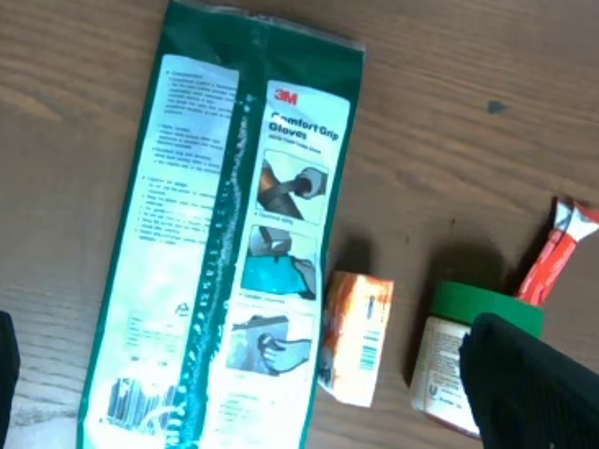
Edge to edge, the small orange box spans 3.4 cm.
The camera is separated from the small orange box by 32.1 cm.
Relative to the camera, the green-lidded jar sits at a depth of 34.7 cm.
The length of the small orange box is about 7.4 cm.
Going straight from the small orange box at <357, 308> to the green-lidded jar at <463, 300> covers 8.0 cm.
